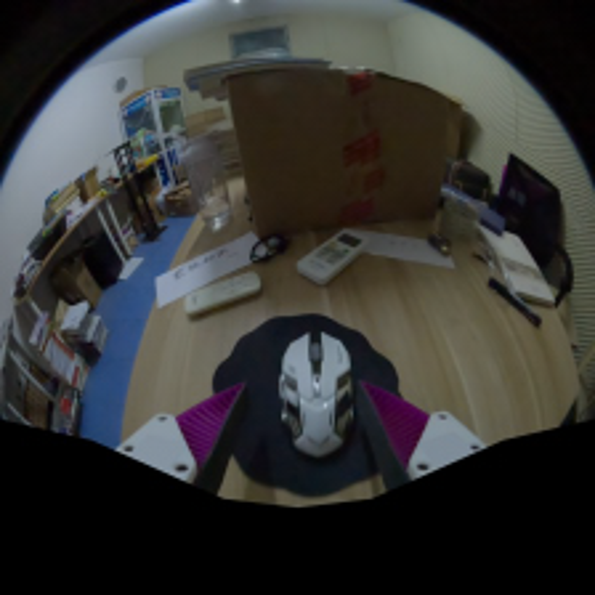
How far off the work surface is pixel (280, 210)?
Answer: ~2.3 inches
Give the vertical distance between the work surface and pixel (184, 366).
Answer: ~0.0 inches
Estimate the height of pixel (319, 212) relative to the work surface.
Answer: ~1.6 inches
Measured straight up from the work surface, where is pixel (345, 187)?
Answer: ~3.5 inches
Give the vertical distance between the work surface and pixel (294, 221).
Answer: ~1.2 inches
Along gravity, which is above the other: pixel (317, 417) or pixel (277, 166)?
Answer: Pixel (277, 166)
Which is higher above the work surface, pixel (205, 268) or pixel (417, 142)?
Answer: Pixel (417, 142)
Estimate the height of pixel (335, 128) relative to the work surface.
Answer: ~7.7 inches
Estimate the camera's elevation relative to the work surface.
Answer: ~9.4 inches
